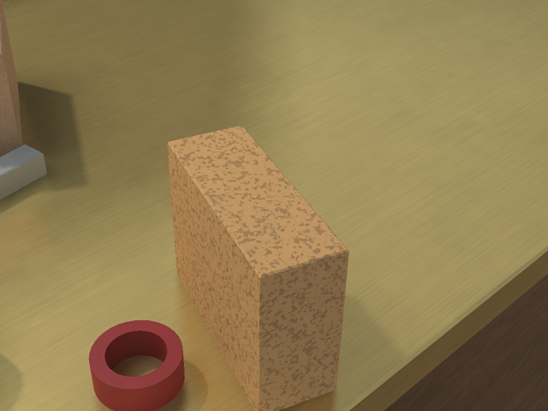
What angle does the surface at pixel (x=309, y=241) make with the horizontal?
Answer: 0 degrees.
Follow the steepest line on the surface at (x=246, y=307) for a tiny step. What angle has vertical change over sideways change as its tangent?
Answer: 90 degrees.
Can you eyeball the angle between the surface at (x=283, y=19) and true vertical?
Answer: 90 degrees.
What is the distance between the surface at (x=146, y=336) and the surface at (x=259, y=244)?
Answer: 0.102m.
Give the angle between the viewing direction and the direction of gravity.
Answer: 54 degrees.
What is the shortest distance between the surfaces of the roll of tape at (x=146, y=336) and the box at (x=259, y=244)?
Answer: 0.022m.
